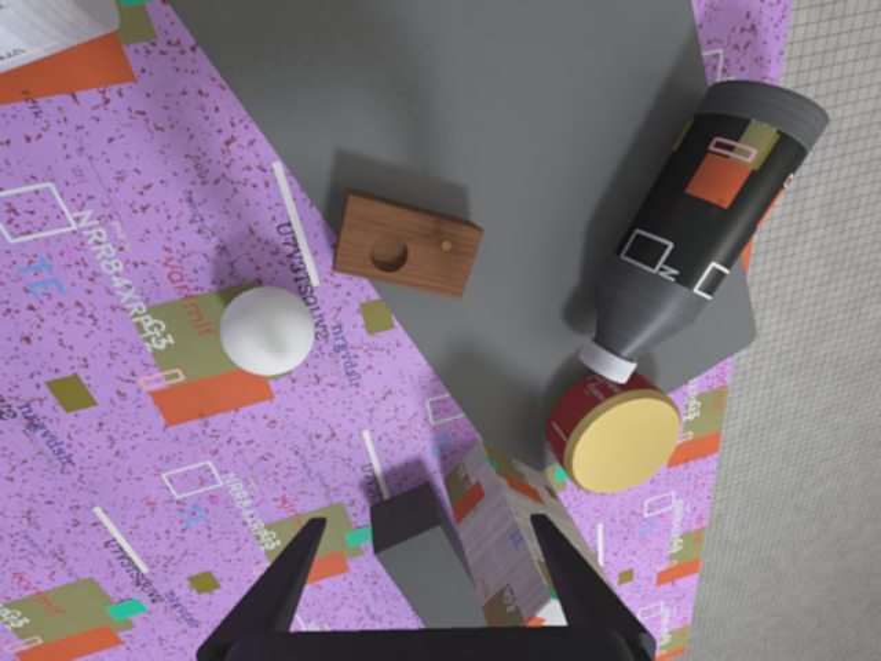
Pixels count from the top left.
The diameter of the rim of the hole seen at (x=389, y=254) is 1.8 cm.
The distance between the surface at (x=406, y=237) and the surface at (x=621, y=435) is 18.6 cm.
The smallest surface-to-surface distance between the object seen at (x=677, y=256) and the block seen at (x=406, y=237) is 7.6 cm.
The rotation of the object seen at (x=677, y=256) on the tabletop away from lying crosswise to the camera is 66°.
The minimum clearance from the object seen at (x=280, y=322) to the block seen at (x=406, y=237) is 2.2 cm.
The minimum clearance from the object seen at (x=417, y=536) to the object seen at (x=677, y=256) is 13.3 cm.
